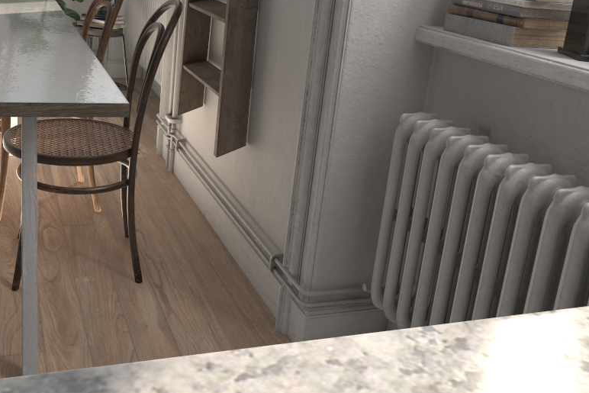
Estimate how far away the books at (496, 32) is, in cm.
164.4
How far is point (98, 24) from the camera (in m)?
4.214
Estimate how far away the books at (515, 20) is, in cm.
163.4
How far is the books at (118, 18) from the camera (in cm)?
420.8
